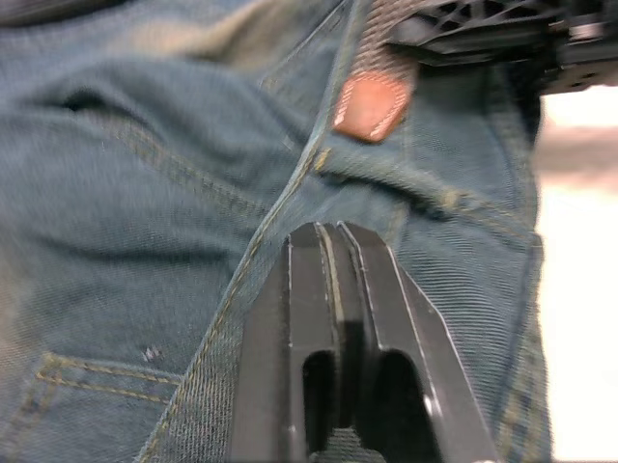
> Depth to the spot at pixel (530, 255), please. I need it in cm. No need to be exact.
12 centimeters from the camera.
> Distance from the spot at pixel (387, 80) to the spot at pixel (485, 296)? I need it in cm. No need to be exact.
Roughly 10 centimeters.
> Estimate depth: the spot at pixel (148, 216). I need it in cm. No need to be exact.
Maybe 11 centimeters.
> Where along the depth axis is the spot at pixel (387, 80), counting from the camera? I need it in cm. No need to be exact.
Its depth is about 16 centimeters.
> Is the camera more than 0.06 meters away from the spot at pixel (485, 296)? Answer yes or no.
Yes.
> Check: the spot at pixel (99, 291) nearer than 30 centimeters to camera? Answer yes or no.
Yes.
